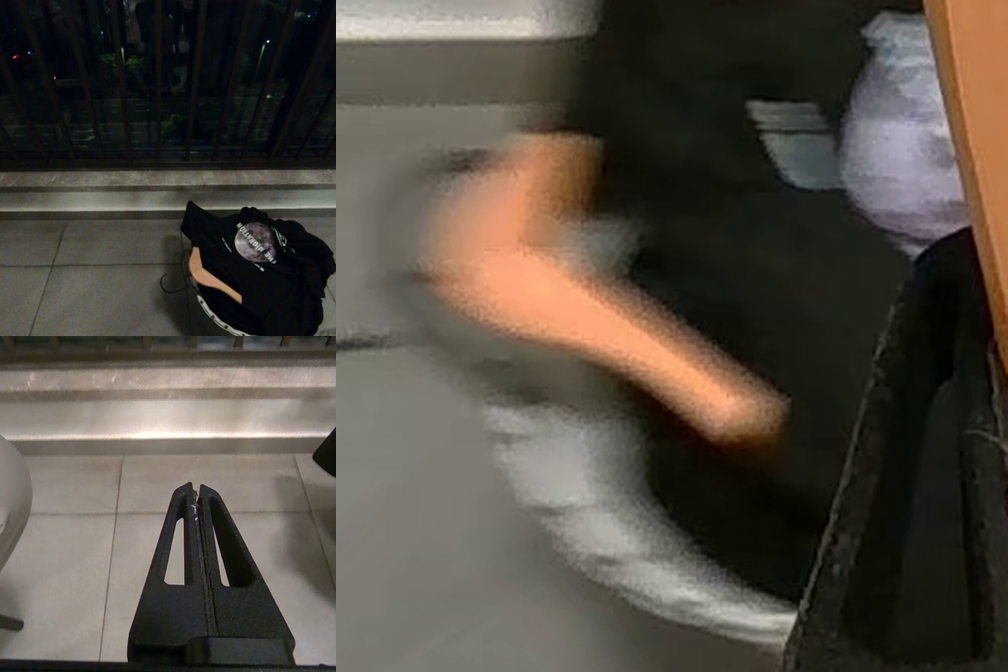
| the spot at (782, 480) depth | 560 millimetres |
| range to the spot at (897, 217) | 634 millimetres |
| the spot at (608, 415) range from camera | 644 millimetres |
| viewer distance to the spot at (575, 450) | 635 millimetres |
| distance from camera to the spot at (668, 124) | 663 millimetres |
